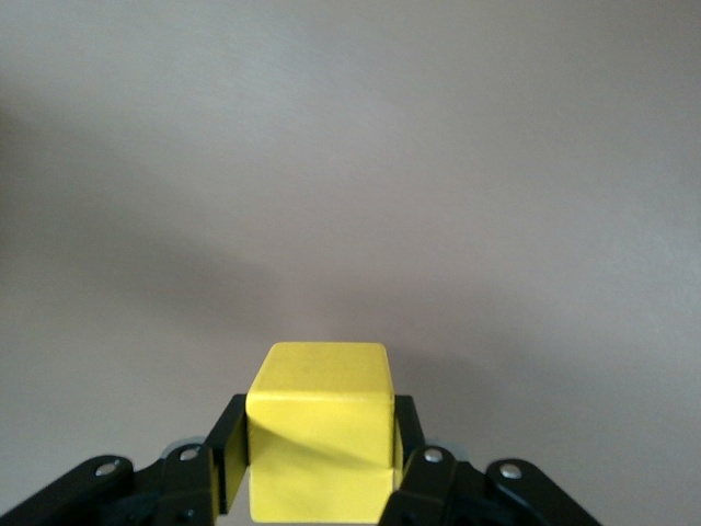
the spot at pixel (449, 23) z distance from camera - 10 inches
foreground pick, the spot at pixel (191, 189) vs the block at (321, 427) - the block at (321, 427)
